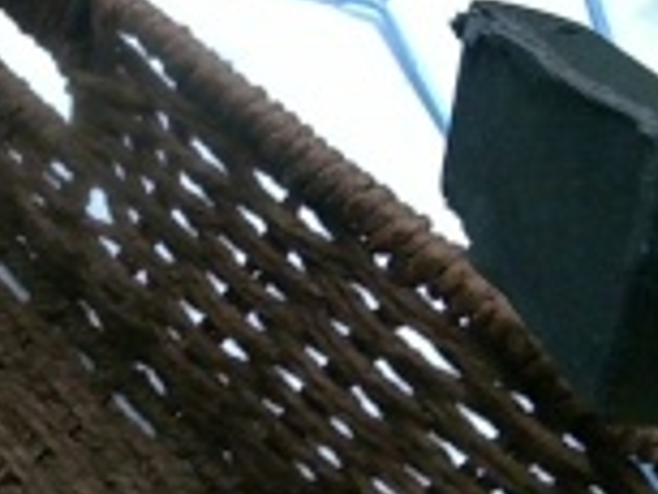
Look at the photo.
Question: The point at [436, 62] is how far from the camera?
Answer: about 37.7 centimetres

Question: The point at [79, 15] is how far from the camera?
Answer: about 19.2 centimetres

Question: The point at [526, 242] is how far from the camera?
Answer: about 10.8 centimetres

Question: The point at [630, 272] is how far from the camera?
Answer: about 9.2 centimetres

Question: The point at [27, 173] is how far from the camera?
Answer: about 23.0 centimetres

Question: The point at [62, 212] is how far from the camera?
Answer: about 22.4 centimetres

